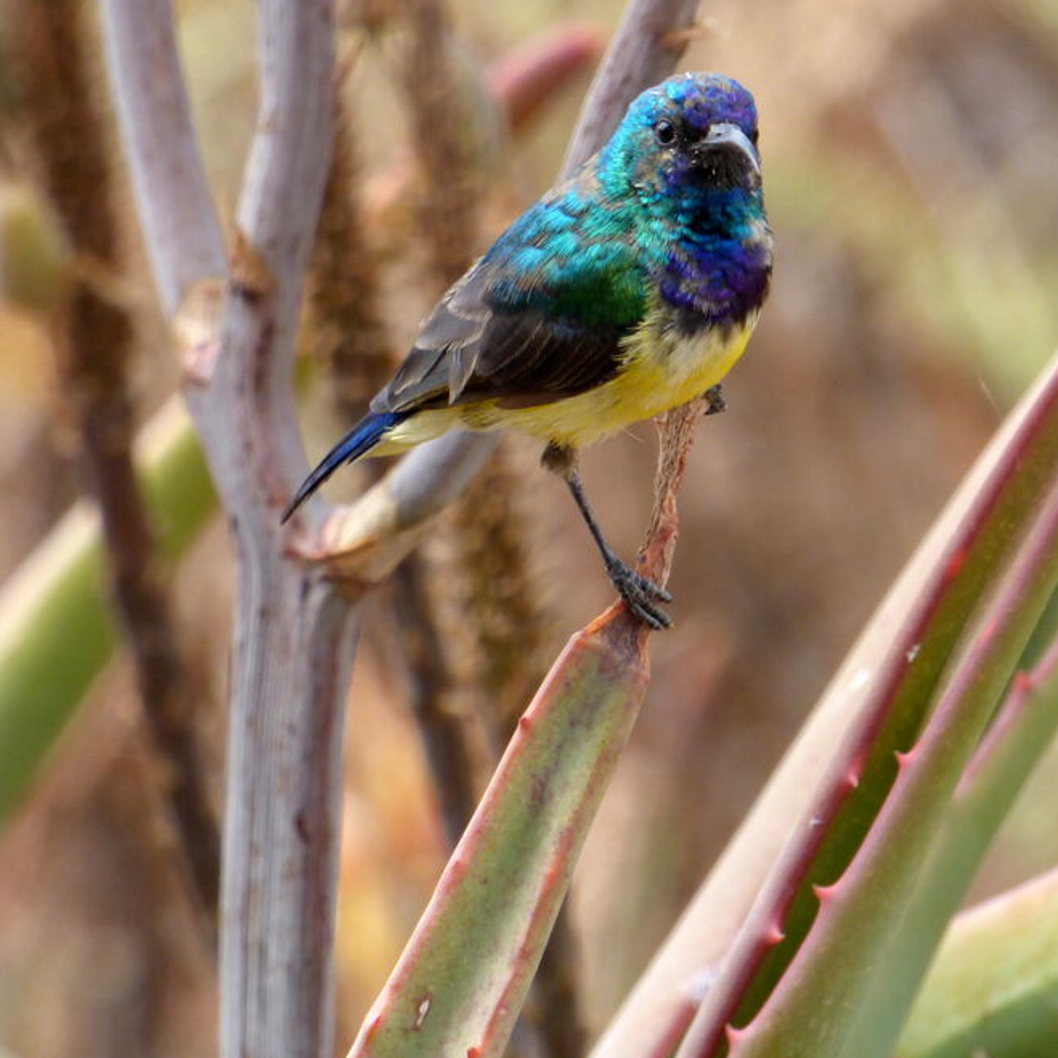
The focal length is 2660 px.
the bird vs the spot at pixel <578, 668> nearer:
The spot at pixel <578, 668>
the spot at pixel <415, 620> vs the spot at pixel <289, 663> nearer:
The spot at pixel <289, 663>
the spot at pixel <715, 177> range from camera:
395 mm
line length the bird at <599, 304> to the spot at pixel <289, 663>:
70 mm
distance from the spot at pixel <578, 668> to the spot at pixel <415, 620>:
152 mm
